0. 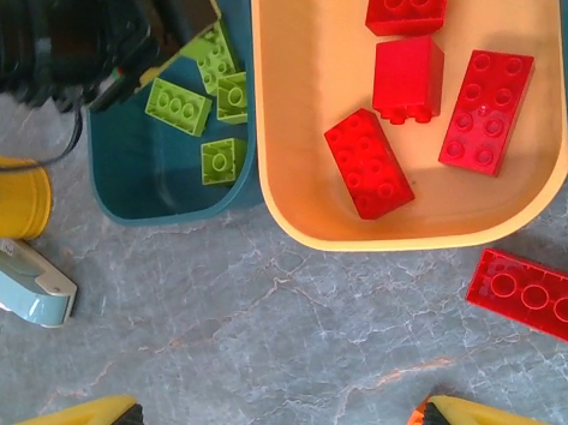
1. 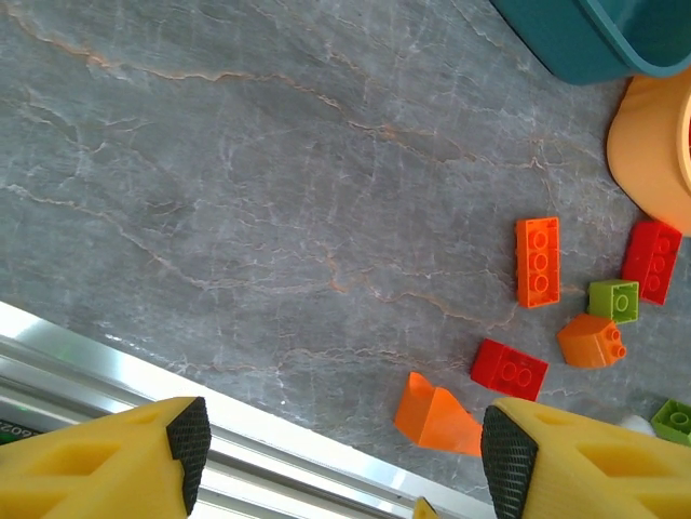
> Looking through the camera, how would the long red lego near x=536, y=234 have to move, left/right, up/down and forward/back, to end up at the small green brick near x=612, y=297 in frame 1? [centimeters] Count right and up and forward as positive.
+7.0, -4.6, +2.2
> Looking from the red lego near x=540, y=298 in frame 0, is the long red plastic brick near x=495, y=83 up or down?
up
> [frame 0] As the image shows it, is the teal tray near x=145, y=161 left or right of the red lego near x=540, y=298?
left
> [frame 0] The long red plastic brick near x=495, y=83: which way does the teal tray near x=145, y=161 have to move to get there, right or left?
right
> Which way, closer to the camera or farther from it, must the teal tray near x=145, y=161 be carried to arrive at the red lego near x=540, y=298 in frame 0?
closer
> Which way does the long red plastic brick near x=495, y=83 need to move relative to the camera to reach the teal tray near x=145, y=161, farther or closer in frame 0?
farther
